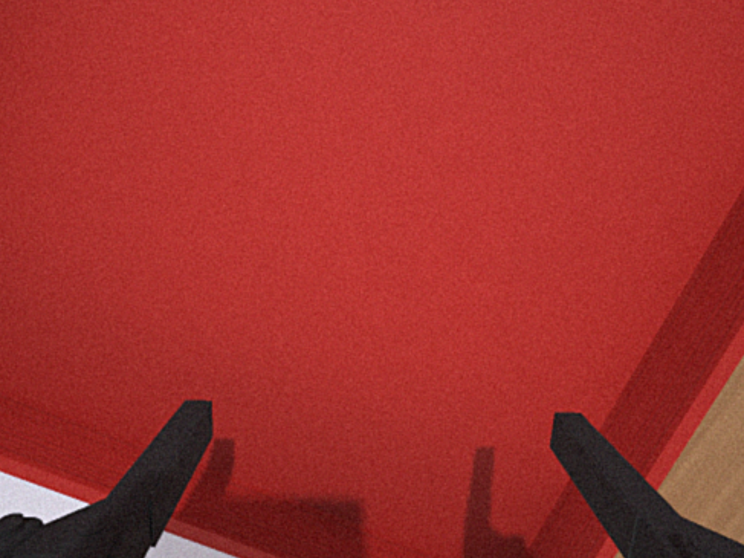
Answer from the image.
Query: left shift needed to align gripper with point 500,42?
Result: no
Query: Give the sideways, vertical and forward/back distances from the fingertips to the tray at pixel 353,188.
Result: left 0.009 meters, then up 0.063 meters, then forward 0.065 meters
Query: Please report the distance between the lens and point 500,42.
Result: 0.172 meters
